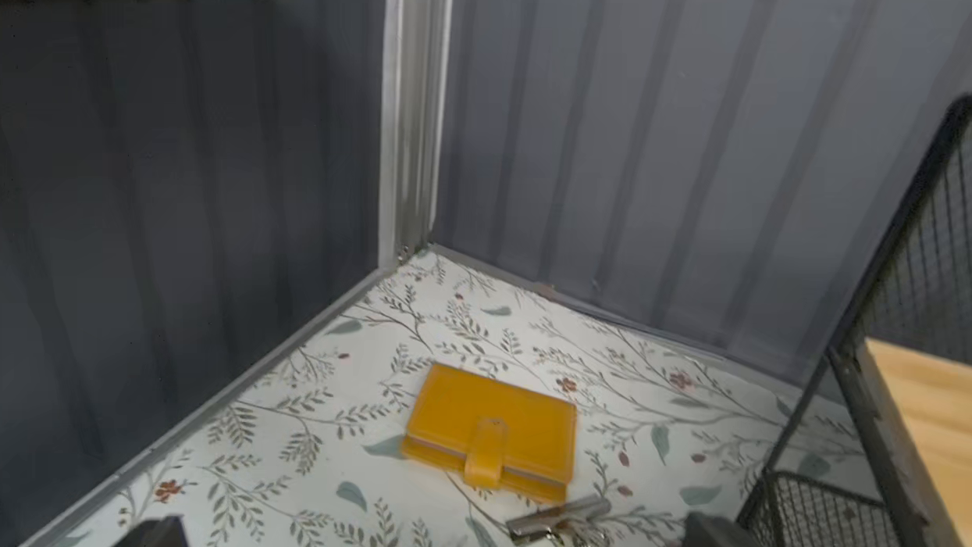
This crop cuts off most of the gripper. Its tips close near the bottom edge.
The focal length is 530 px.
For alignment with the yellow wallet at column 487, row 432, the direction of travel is right.
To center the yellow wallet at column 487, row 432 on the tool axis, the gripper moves 3.9 cm right and 16.0 cm down.
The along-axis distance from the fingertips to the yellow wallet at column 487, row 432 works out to 18.4 cm.
